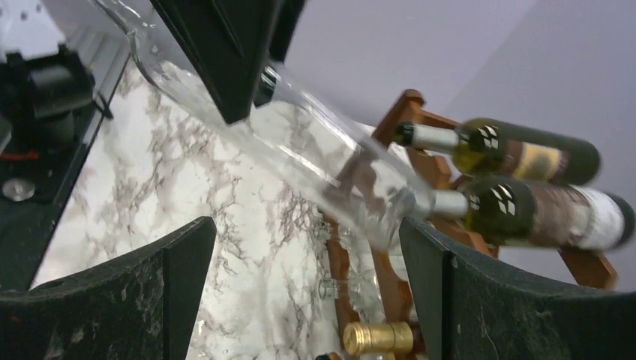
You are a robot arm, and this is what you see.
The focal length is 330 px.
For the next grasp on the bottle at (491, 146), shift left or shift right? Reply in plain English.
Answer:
To grasp the bottle at (491, 146), the jaws have to slide right.
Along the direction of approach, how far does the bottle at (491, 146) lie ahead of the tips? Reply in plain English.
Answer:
The gripper's remaining advance to be level with the bottle at (491, 146) is 190 mm.
